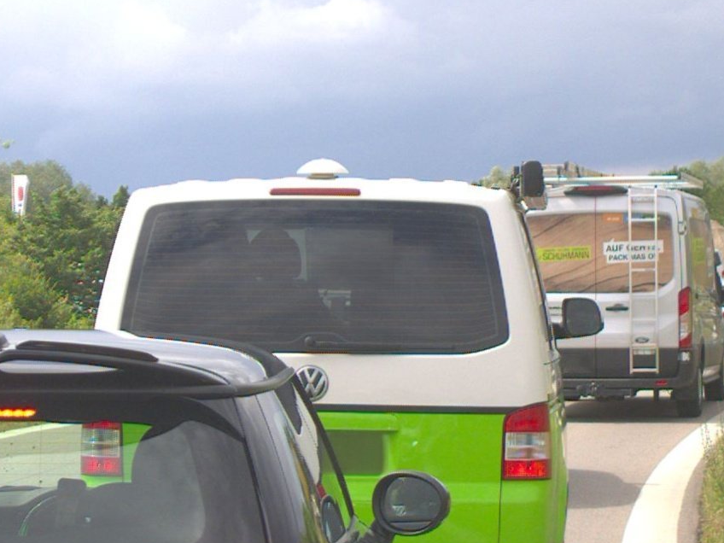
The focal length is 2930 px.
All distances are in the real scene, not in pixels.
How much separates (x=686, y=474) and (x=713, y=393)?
8.14 metres

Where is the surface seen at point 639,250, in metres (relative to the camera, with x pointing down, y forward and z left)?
(-0.21, 30.68, -2.88)

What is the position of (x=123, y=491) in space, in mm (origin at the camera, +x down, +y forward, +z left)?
(398, 5316, 435)

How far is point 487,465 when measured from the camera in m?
10.8

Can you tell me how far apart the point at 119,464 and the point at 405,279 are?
18.8ft

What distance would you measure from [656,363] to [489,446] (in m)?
19.9

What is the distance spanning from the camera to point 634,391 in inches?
1203

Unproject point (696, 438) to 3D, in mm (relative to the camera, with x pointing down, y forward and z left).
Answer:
(1555, 27683, -3137)

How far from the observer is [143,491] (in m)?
5.39

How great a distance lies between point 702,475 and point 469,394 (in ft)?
41.3

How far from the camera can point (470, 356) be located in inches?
428

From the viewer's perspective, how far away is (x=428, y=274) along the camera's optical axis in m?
13.1

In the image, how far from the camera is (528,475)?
1078 cm

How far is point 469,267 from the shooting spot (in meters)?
10.9

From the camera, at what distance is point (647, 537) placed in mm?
17610

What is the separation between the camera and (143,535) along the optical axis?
5.40 meters
